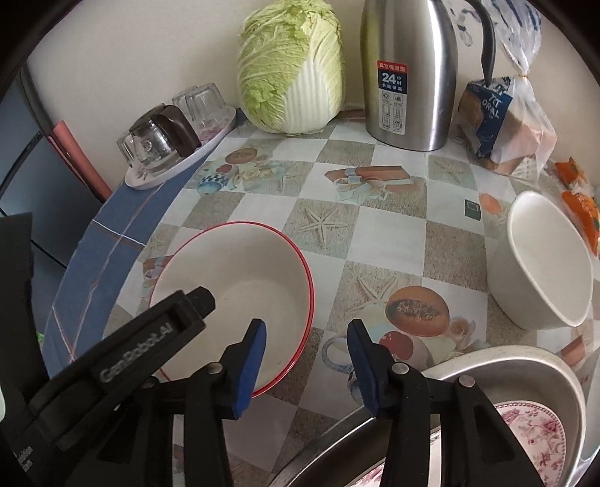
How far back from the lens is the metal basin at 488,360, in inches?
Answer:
3.1 in
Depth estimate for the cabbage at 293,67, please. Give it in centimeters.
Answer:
18.7 cm
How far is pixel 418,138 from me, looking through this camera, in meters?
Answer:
0.235 m
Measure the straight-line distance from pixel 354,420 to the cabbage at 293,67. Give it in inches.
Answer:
12.1 in
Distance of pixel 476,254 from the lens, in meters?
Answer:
0.168 m
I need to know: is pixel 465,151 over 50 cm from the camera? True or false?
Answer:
false
